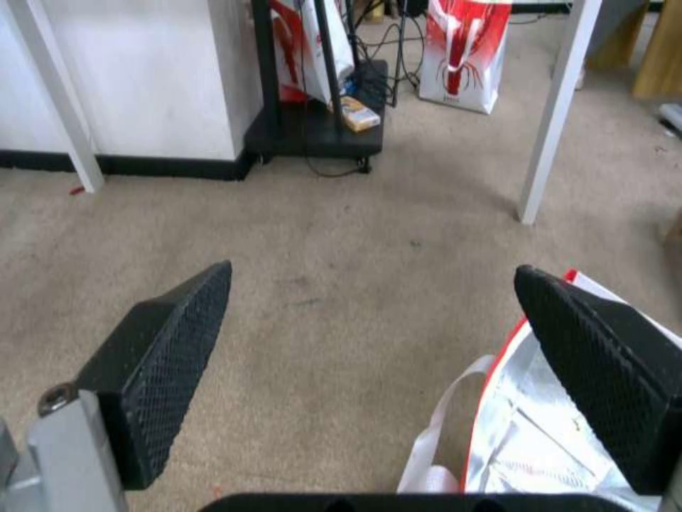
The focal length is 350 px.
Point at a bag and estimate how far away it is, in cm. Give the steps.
Pixel: (465, 29)
Edge pixels: (424, 47), (502, 58)
Size in pixels = √((502 - 424)² + (58 - 47)²) = 79 px
Physical size ≈ 28.0 cm
Depth = focal length × physical size / size in pixels = 350 × 28.0 / 79 = 124.1 cm
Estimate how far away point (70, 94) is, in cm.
92.6
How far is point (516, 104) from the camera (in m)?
1.362
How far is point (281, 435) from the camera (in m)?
0.514
